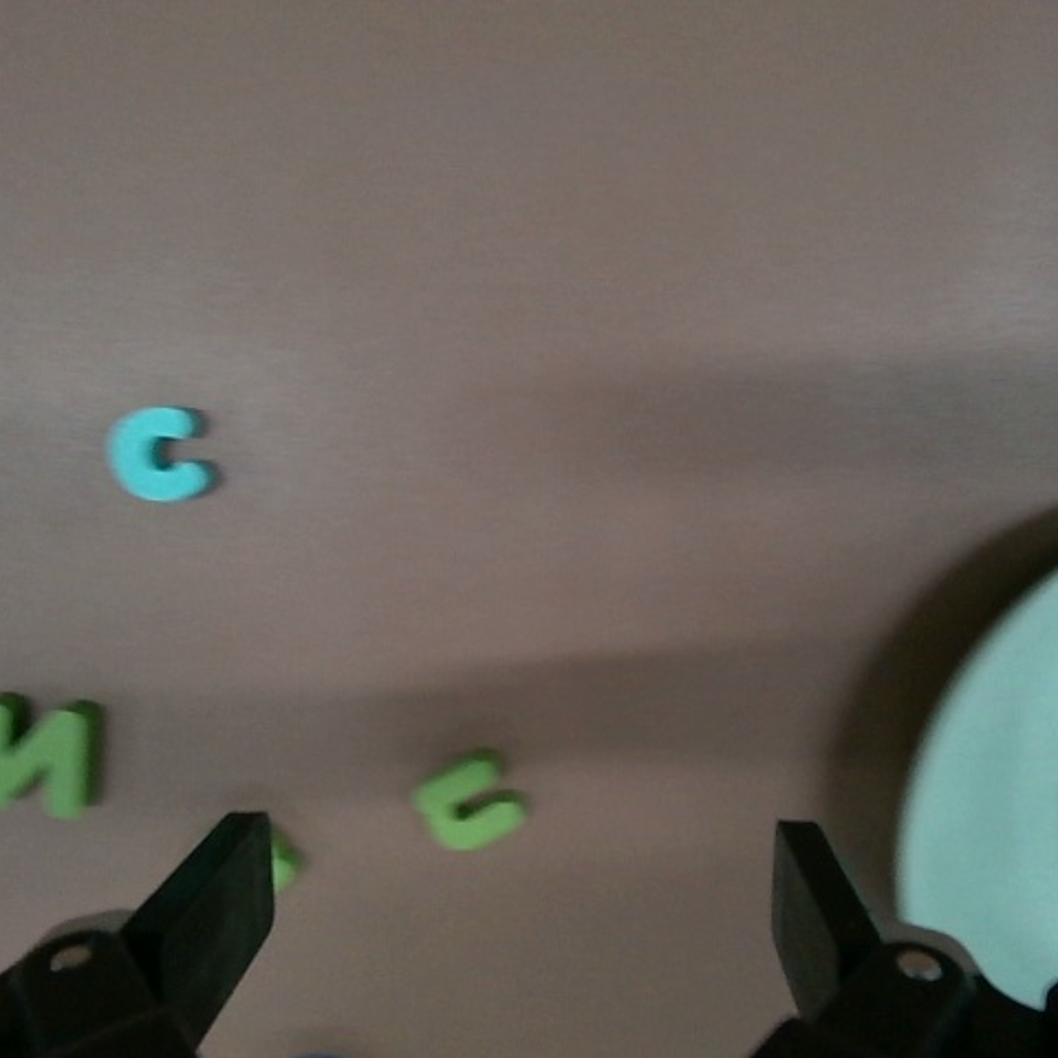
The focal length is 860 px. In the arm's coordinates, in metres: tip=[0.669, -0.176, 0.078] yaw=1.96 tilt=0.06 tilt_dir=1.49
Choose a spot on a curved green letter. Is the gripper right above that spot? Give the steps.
Curved green letter: pixel (468, 803)
Going straight down, the gripper lands at: (526, 721)
Gap right in the picture ~ -0.017 m
Gap up in the picture ~ -0.023 m
Picture right, in the arm's axes = (cos(yaw), sin(yaw)) = (cos(1.96), sin(1.96)) = (-0.379, 0.925)
Picture up, in the arm's axes = (-sin(yaw), cos(yaw)) = (-0.925, -0.379)
Move = gap right * picture right + gap up * picture up = -0.017 * (-0.379, 0.925) + (-0.023) * (-0.925, -0.379) = (0.028, -0.007) m
New position = tip + move = (0.669, -0.176) + (0.028, -0.007) = (0.697, -0.183) m
Length of the move = sqrt(0.028**2 + (-0.007)**2) = 0.029 m
Lined up (within 0.02 m)? 0.029 >= 0.02, so no
